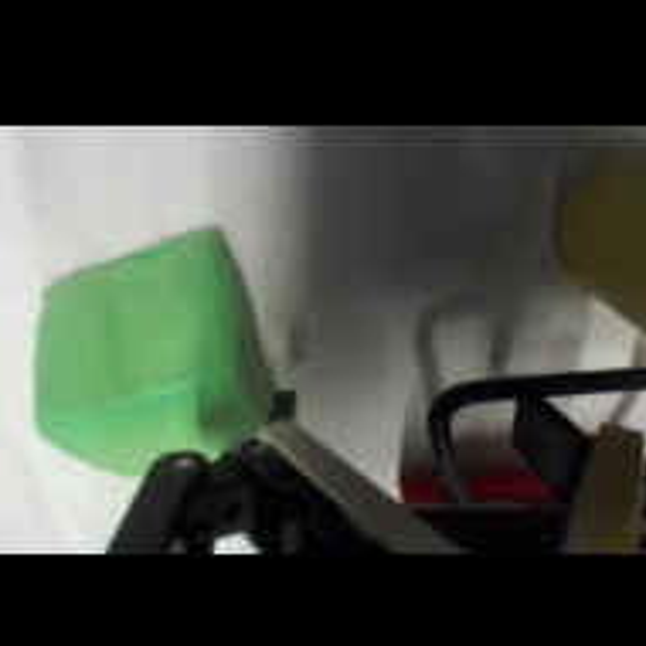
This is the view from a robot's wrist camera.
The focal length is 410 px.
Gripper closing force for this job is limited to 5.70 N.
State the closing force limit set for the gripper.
The gripper's closing force is limited to 5.70 N.
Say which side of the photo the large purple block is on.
The large block is green, on the left.
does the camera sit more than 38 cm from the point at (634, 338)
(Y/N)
N
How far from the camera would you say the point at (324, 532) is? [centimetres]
8.5
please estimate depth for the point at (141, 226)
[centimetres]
17.1
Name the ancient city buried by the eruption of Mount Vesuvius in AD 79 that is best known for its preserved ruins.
Pompeii
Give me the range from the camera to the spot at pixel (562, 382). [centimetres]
14.3
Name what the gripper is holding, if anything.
Nothing appears to be held.
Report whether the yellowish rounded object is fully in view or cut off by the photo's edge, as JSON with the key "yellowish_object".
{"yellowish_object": "cut off"}
